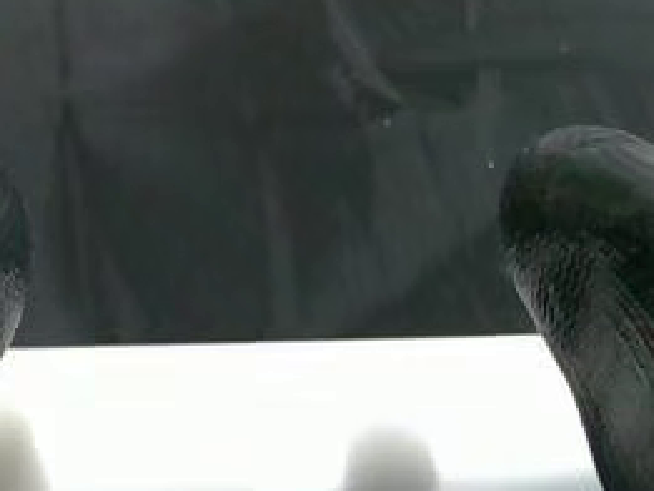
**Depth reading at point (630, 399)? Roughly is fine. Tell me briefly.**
Its depth is about 85 mm.

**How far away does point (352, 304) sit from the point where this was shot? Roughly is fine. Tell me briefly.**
Roughly 244 mm.

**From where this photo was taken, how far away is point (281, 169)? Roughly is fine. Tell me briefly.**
Point (281, 169) sits about 279 mm away.

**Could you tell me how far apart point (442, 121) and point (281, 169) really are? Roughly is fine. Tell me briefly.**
Around 64 mm, point to point.

